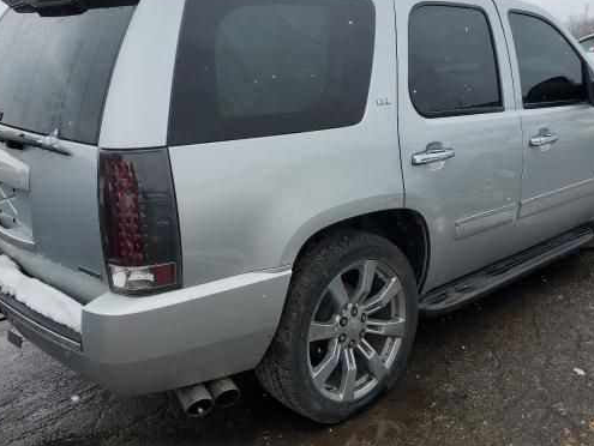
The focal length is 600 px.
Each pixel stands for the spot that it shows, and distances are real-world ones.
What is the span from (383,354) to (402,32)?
1.51 metres

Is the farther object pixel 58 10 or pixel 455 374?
pixel 455 374

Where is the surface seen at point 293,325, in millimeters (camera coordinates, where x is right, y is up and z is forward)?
(-14, -407, 2423)

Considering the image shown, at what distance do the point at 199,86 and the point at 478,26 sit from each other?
184cm

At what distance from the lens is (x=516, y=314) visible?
149 inches

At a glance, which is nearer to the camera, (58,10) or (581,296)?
(58,10)

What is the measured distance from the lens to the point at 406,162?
272cm

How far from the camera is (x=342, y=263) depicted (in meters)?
2.54

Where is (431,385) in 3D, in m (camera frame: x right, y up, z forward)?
(0.67, -0.81, 3.06)

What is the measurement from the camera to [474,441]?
2604 mm

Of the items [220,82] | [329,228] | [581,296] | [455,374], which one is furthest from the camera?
[581,296]

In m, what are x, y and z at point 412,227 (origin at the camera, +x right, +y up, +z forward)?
(0.56, -0.02, 2.96)

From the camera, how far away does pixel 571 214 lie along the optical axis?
397 centimetres

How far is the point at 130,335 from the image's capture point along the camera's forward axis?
2.04m

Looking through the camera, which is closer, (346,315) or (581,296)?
(346,315)

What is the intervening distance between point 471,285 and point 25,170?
228 cm

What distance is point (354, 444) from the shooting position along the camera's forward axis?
2.64 m

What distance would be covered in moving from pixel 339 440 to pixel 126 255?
1.29 m

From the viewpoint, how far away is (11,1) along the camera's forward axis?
2837 millimetres

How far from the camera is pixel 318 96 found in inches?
96.4

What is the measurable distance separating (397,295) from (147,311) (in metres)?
1.30

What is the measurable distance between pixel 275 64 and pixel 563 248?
8.16 feet

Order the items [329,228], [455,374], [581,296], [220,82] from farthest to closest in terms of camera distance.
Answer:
1. [581,296]
2. [455,374]
3. [329,228]
4. [220,82]
